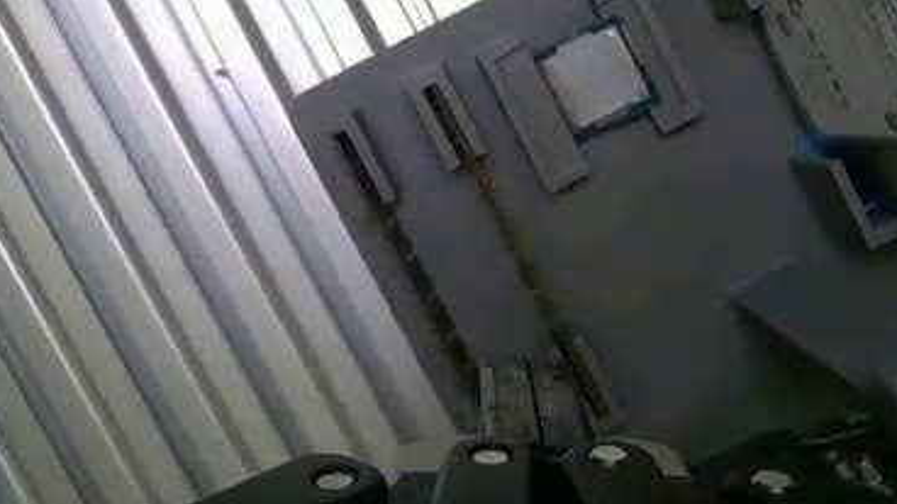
- Of left or right, which half of the picture contains the part of the gray tray at (652, 237)?
- Right.
- If this photo were mirrored left to right, would the processor chip at (600, 86) end up on the right half?
- No.
